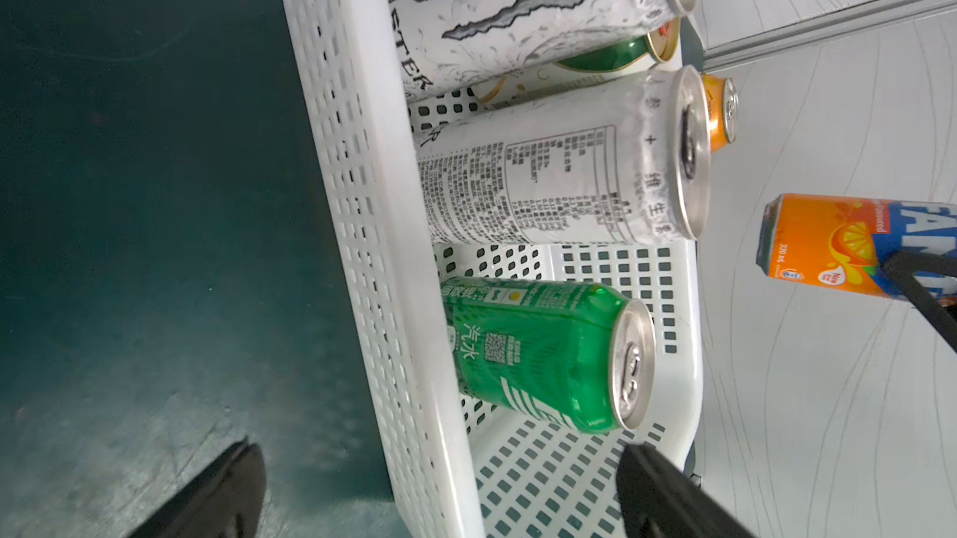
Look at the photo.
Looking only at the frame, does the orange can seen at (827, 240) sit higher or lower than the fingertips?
higher
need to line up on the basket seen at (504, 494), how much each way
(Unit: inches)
right by 1.5 / down by 5.8
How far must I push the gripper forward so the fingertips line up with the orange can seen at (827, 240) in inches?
7.3
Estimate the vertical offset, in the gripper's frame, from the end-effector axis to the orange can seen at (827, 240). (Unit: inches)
down by 1.5
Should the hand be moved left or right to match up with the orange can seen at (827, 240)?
right
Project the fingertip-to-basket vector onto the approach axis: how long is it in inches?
3.4
